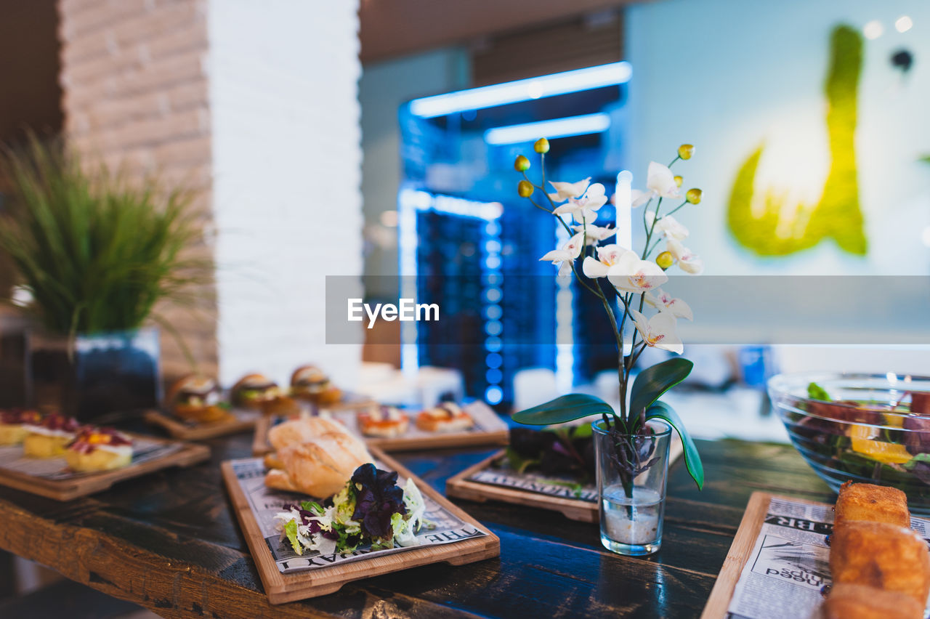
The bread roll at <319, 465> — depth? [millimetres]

I'd say 695 millimetres.

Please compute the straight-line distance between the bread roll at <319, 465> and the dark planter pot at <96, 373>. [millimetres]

That's roughly 537 millimetres.

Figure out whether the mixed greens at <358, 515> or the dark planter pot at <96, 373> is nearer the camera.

The mixed greens sits closer.

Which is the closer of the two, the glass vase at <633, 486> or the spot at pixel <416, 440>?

The glass vase at <633, 486> is in front.

